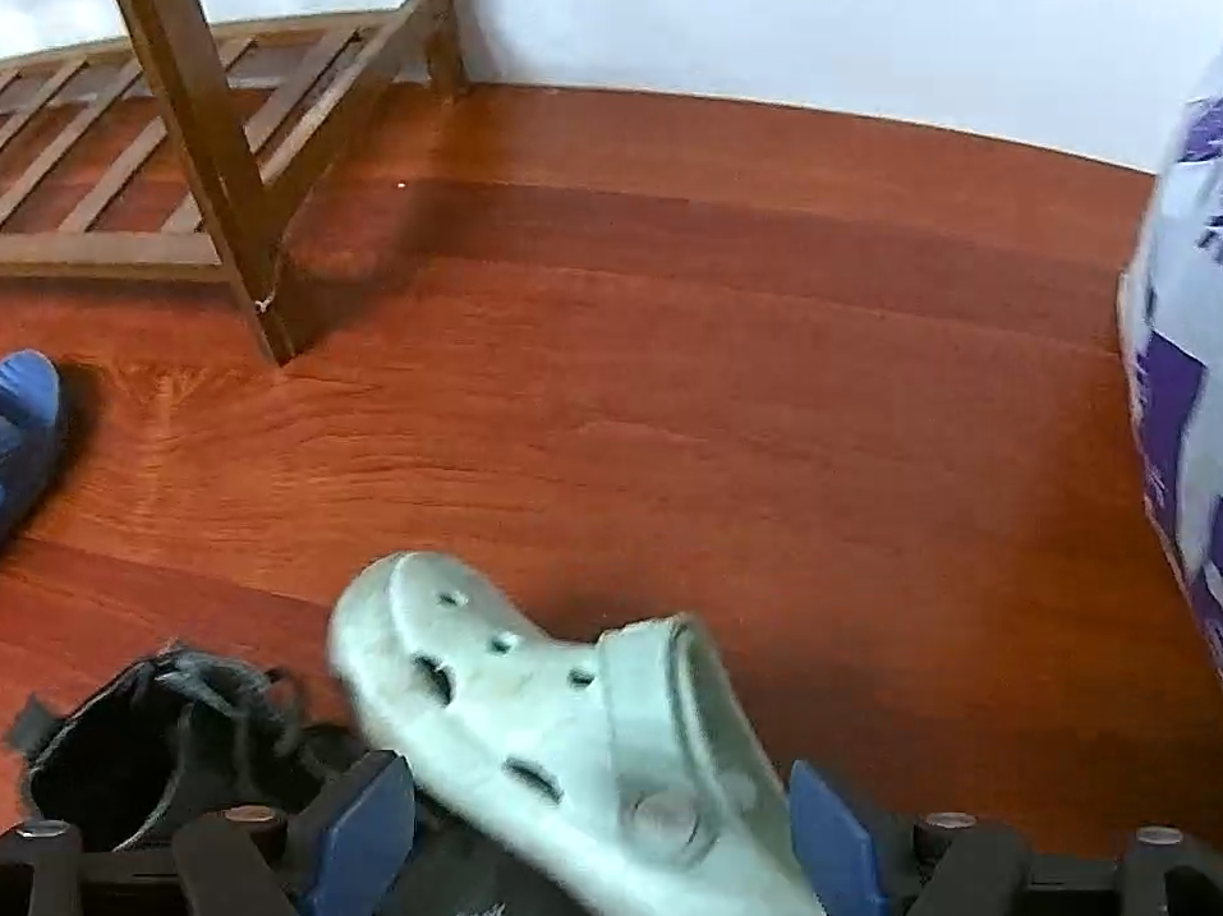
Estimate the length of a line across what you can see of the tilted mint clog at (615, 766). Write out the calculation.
Actual size: about 6.6 cm
Endpoints: (538, 867), (711, 643)
Size in pixels = sqrt((711 - 538)^2 + (867 - 643)^2) = 283 px
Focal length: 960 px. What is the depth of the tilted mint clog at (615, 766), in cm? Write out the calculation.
Depth = focal length * actual size / size in pixels = 960 * 6.6 / 283 = 22.4 cm
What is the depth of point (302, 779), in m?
0.217
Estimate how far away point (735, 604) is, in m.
0.319
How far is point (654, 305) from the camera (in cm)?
40.1
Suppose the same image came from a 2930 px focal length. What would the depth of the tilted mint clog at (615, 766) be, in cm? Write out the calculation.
Depth = focal length * actual size / size in pixels = 2930 * 6.6 / 283 = 68.3 cm
